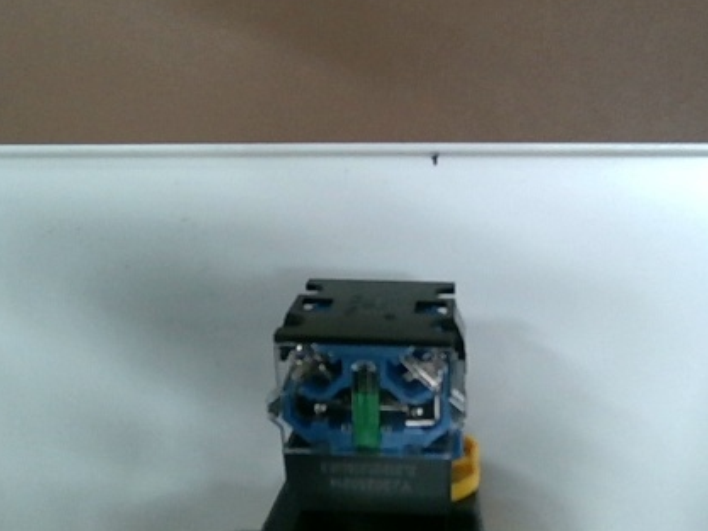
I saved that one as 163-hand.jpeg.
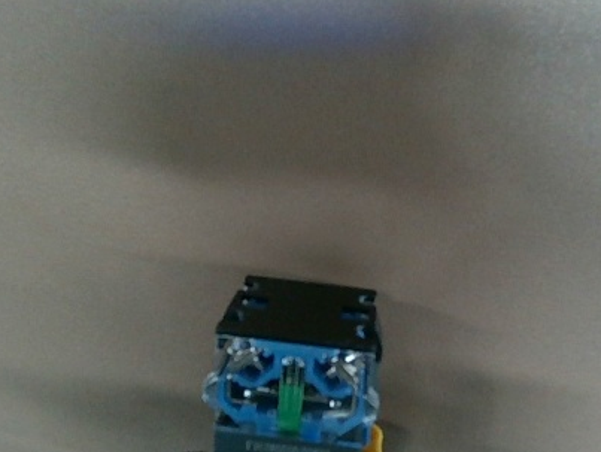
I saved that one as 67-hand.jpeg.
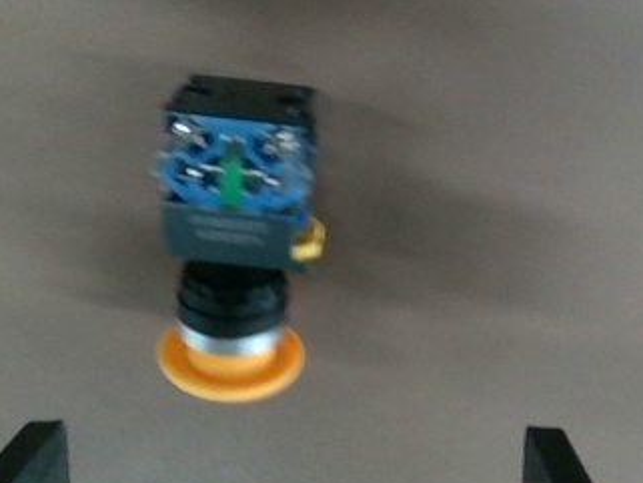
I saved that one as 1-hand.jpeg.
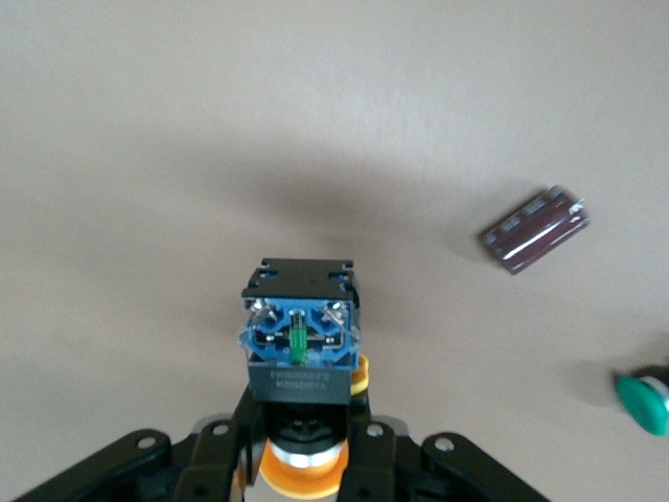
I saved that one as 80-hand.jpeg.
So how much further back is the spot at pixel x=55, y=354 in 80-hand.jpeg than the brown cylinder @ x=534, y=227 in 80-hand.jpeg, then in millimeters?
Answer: 62 millimeters
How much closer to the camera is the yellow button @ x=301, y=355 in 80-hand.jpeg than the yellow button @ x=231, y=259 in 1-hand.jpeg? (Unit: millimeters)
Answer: 64 millimeters
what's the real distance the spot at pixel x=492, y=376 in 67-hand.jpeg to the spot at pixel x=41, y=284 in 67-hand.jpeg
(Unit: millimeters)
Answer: 116 millimeters
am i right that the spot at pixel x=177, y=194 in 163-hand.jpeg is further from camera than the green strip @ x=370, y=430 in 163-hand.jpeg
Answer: yep
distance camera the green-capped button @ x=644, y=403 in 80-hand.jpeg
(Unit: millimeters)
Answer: 256 millimeters
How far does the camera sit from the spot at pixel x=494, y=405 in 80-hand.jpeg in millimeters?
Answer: 289 millimeters
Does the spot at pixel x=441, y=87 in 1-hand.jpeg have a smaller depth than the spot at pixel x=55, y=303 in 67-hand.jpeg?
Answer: nope
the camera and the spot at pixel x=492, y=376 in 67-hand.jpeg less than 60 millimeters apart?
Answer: nope
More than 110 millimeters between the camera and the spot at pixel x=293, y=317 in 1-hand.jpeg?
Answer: yep
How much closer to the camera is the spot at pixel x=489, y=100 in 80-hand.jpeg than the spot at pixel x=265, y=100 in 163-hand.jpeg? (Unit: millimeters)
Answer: 150 millimeters
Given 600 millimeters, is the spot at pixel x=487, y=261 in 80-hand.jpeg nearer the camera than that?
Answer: yep
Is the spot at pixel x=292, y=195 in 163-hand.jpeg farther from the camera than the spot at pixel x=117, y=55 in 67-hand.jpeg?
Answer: yep
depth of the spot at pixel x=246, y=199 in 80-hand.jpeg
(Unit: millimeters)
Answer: 259 millimeters
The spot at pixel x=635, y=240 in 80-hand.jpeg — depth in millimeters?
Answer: 254 millimeters
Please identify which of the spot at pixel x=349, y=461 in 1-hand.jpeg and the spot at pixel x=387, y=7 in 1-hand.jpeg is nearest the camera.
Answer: the spot at pixel x=387, y=7 in 1-hand.jpeg
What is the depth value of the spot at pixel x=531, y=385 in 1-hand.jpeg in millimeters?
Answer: 241 millimeters
